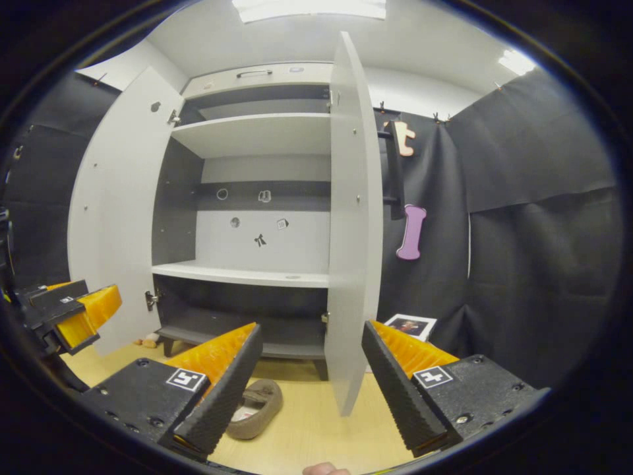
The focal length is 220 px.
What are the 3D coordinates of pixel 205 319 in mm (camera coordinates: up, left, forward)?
(-283, 335, 529)

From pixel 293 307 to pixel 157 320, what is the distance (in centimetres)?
44.8

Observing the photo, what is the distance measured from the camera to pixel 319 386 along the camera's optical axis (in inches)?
15.40

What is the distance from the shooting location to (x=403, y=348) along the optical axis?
105 mm

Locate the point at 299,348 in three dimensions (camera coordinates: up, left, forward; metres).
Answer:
(-0.290, 0.036, 0.421)

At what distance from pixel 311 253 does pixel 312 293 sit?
0.511 ft

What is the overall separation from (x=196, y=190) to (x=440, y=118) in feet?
4.957

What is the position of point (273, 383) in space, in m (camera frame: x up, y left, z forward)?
(-0.389, 0.095, 0.373)

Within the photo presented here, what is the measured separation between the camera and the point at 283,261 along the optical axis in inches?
28.17

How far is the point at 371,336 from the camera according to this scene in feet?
0.435

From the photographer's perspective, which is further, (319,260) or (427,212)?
(427,212)

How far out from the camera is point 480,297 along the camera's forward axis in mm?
785

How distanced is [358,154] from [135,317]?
582mm

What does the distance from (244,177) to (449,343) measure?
1.401 m

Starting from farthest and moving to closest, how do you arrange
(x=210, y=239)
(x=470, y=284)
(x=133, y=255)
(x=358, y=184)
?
(x=470, y=284) → (x=210, y=239) → (x=133, y=255) → (x=358, y=184)

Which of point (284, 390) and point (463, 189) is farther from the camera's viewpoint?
point (463, 189)

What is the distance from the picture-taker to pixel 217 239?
0.710 m

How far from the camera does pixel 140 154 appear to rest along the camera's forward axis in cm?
33.5

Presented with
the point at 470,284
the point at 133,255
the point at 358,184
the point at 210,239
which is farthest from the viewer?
the point at 470,284

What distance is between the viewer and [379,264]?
176 millimetres

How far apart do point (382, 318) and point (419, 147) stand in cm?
104.8

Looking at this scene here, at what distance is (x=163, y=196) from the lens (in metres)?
0.476

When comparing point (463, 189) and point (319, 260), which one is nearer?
point (319, 260)
